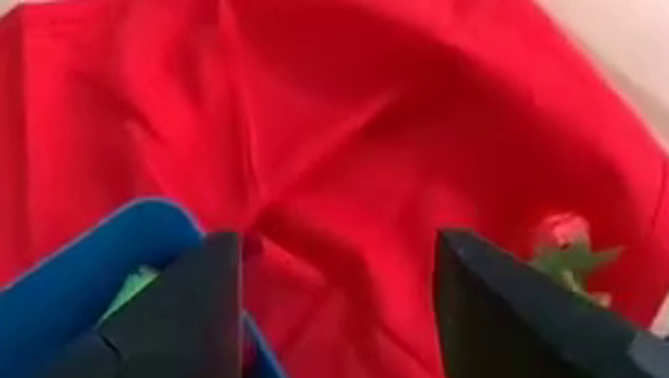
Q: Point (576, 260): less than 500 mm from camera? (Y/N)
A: Y
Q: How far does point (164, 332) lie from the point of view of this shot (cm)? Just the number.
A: 7.5
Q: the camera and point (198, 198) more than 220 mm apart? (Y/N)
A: Y
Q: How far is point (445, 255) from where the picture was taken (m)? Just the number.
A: 0.103
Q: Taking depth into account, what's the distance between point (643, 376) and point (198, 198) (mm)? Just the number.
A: 297
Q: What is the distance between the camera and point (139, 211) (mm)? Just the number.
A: 296
